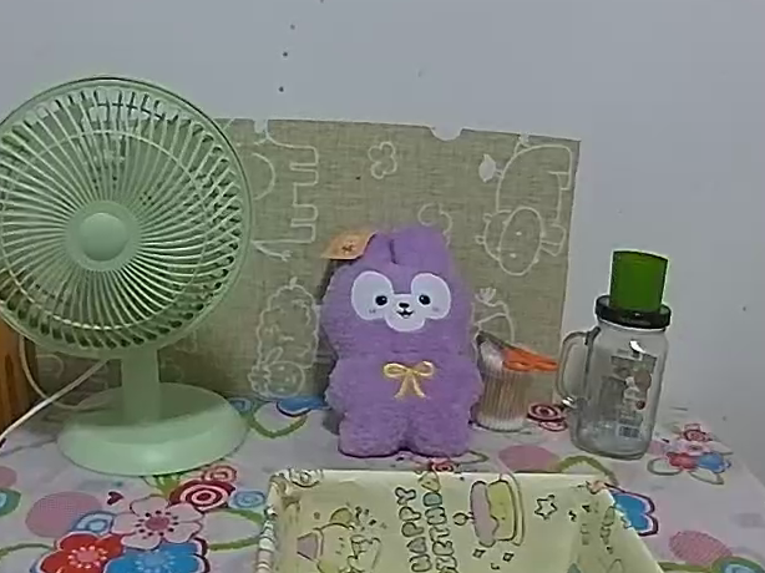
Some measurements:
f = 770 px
**Question:** If the green desk fan seen at 109,201 were pulled directly toward the purple plush toy seen at 406,381, would it move to the right or left in the image?
**Answer:** right

**Question:** Reading the photo as a north-up map, which of the purple plush toy seen at 406,381 or the green desk fan seen at 109,201 would you reach first when walking in from its northern edge?
**Answer:** the green desk fan

**Question:** If this photo were turned upside down, would the green desk fan seen at 109,201 show up to the left or right of the green cap seen at 636,274?
**Answer:** right

**Question:** Suppose a light puff of air blows the purple plush toy seen at 406,381 slightly toward the camera's left. Do the purple plush toy seen at 406,381 and the green cap seen at 636,274 end up closer together or further apart?
**Answer:** further apart

